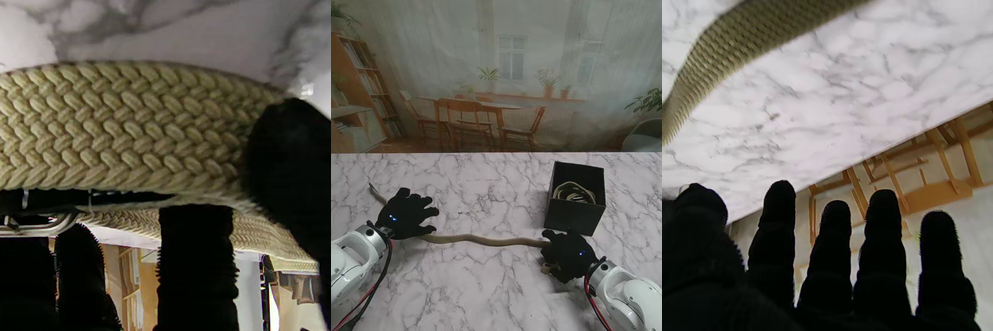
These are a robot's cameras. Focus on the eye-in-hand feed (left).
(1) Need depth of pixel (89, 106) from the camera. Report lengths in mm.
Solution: 81 mm
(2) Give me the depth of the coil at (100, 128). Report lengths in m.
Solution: 0.080 m
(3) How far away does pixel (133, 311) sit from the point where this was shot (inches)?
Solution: 38.4 in
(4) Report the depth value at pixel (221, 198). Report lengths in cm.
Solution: 8.6 cm
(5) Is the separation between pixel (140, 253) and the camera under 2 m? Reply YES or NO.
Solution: YES
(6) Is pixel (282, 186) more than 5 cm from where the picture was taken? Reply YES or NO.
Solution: YES
